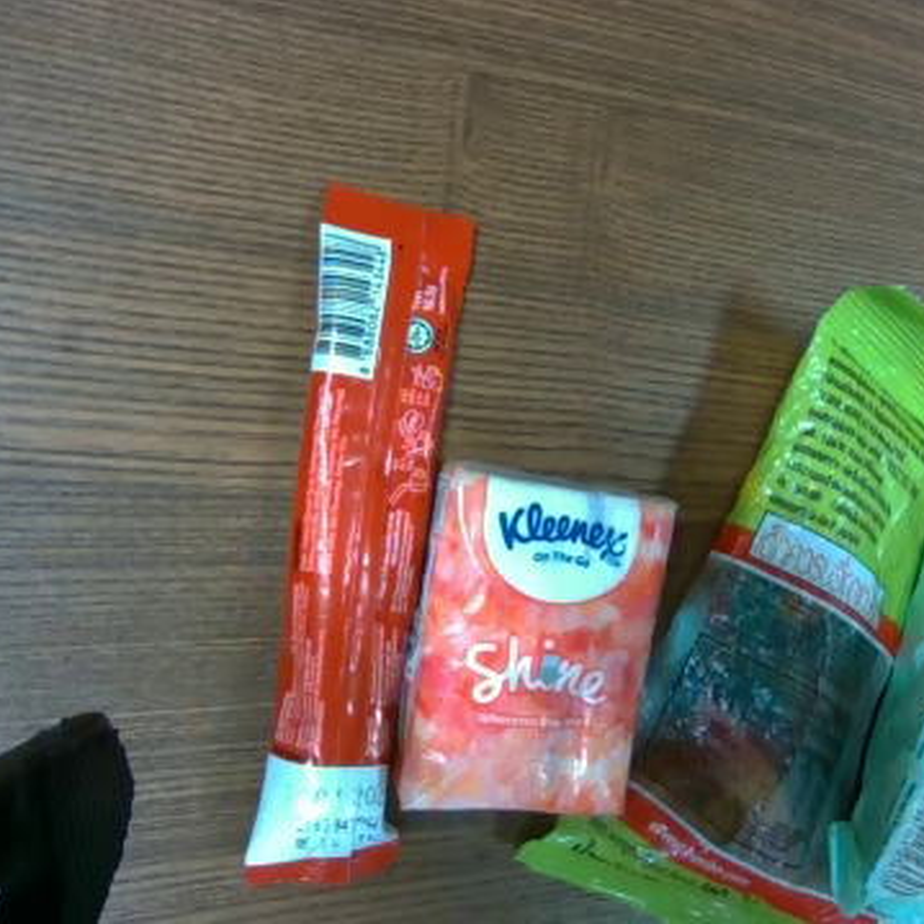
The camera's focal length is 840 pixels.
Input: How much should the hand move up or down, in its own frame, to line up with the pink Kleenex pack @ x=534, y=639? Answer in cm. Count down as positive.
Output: 4.1
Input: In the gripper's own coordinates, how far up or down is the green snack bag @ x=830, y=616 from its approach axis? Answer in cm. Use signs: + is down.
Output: 5.5
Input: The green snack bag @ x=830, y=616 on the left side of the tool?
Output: No.
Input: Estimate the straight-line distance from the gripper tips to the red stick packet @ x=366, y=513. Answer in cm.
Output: 9.9
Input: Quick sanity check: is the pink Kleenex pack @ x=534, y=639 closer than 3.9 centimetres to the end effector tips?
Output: No.
